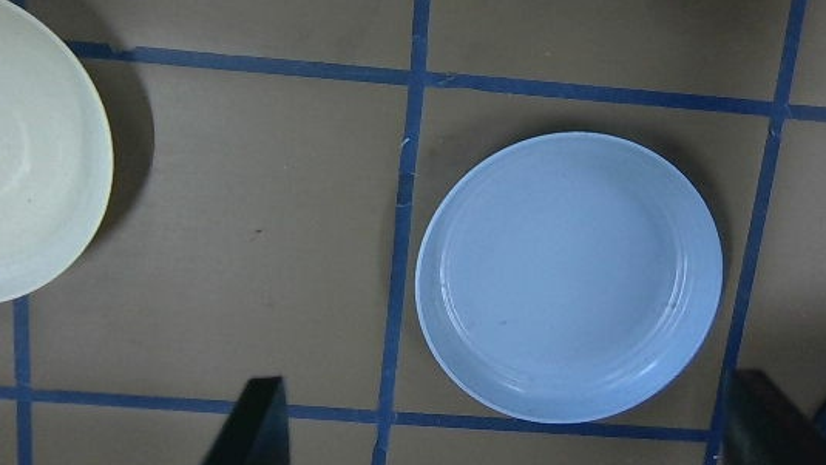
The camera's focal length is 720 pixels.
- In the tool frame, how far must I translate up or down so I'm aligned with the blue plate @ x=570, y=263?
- Down by 6.7 centimetres
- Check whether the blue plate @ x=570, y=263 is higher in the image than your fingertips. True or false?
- True
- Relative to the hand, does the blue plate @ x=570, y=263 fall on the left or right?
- Right
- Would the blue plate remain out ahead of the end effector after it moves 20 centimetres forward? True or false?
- True
